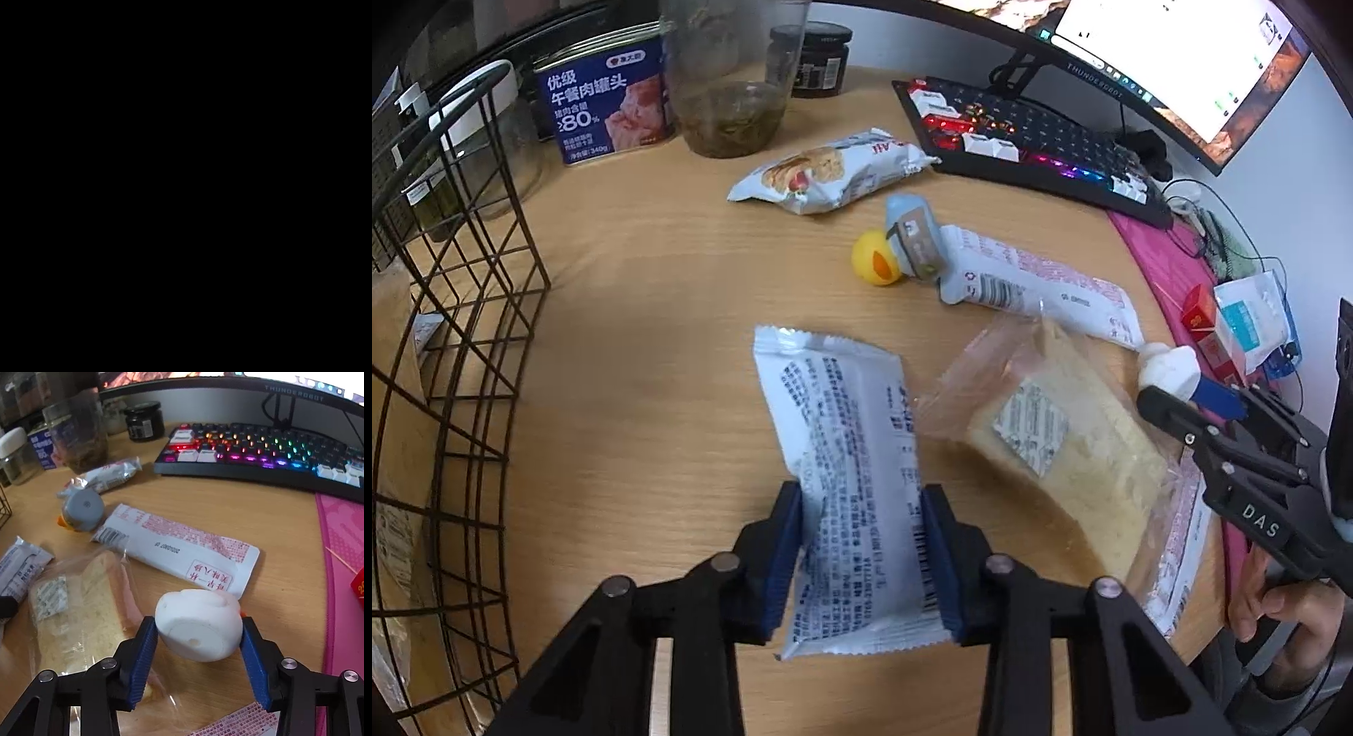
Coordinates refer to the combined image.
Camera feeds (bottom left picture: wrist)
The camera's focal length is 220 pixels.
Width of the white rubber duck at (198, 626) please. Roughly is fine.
approximately 4cm
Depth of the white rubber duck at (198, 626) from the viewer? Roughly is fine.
approximately 10cm
